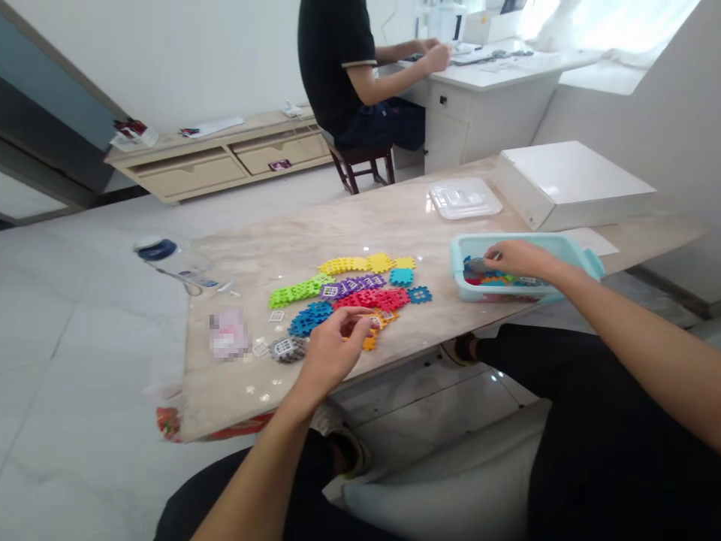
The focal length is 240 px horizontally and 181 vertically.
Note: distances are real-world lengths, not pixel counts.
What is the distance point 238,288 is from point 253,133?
1.43 metres

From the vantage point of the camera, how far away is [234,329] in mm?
590

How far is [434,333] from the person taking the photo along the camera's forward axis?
49.5 centimetres

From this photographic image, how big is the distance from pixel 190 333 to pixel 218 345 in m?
0.08

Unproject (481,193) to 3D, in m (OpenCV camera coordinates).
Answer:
(0.402, -0.336, 0.741)

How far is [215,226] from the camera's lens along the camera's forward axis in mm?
1763

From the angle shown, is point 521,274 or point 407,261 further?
point 407,261

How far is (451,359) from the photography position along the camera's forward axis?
705 mm

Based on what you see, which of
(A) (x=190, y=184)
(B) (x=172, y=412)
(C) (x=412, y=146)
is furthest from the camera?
(A) (x=190, y=184)

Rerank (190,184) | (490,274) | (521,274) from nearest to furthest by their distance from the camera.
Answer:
1. (521,274)
2. (490,274)
3. (190,184)

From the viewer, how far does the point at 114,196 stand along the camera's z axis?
225.4cm

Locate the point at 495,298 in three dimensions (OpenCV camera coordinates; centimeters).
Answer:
(29.1, 8.0, 48.3)

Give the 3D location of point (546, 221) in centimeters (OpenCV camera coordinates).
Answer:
(47.4, -16.4, 55.4)

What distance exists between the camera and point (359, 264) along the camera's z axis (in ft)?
2.07

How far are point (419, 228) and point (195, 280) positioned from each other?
602mm

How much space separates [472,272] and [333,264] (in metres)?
0.35

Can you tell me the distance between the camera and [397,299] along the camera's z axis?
533mm

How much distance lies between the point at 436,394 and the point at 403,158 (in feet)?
6.48

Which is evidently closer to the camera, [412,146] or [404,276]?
[404,276]

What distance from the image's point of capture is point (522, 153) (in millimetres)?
630

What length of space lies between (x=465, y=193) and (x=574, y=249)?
450 mm

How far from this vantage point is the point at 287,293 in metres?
0.60

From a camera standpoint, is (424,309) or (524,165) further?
(524,165)
